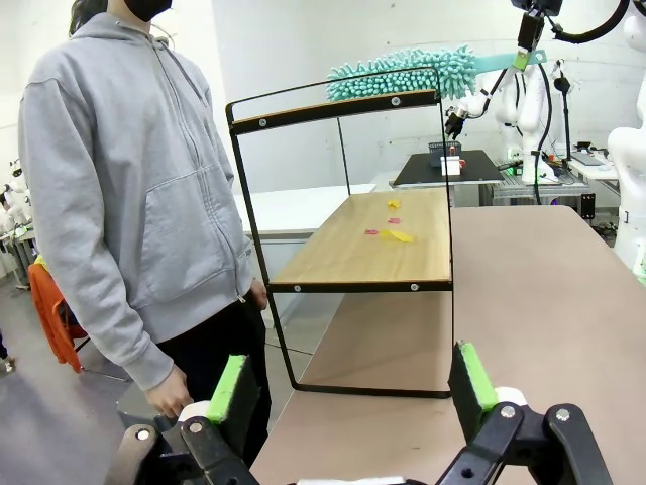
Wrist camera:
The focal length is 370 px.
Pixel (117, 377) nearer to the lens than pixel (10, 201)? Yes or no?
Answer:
yes
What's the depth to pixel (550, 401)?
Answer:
about 346 millimeters
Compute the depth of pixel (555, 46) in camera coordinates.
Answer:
about 2524 millimeters
